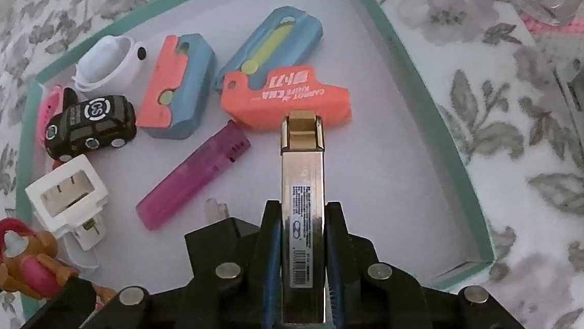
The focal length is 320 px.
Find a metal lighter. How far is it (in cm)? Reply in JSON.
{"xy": [303, 141], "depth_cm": 11.8}
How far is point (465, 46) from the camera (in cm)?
17.9
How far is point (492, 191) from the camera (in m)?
0.14
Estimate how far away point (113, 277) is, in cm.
16.1
